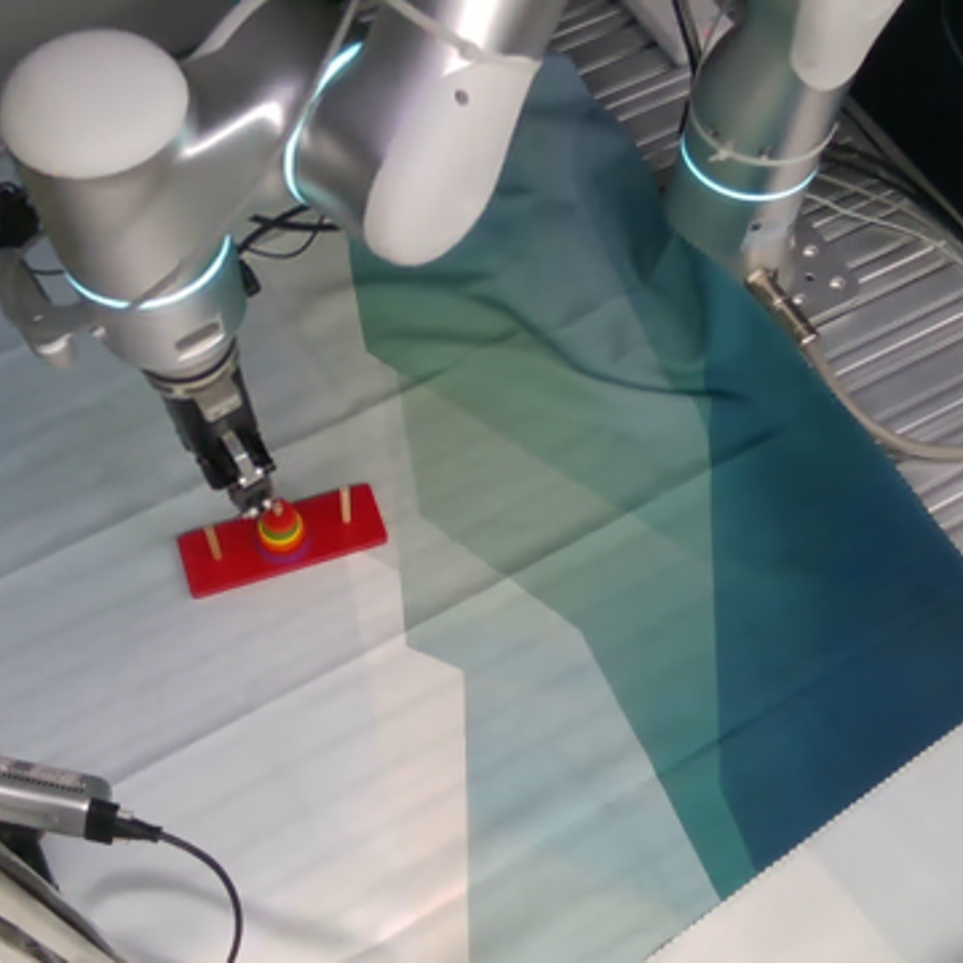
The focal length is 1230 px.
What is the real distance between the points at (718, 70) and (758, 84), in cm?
4.3
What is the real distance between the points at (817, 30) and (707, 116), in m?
0.150
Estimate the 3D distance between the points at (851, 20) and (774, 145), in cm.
13.7
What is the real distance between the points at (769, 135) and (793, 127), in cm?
2.0
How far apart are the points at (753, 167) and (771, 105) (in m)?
0.070
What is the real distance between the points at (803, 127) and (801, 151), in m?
0.031
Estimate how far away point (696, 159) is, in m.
1.087
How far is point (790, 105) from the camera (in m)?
0.991
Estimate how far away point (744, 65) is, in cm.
98.2
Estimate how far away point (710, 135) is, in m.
1.053
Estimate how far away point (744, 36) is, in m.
0.967
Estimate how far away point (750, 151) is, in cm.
104.0
